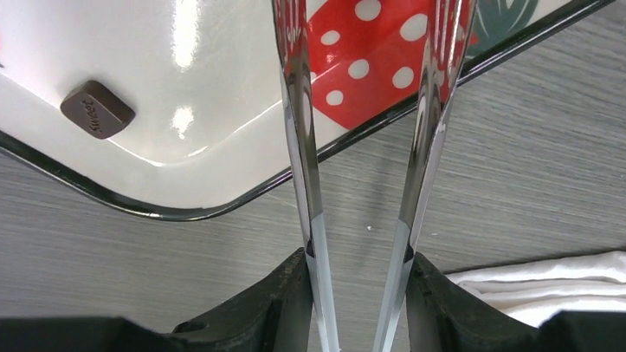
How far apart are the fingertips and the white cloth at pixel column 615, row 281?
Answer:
The gap is 18 cm.
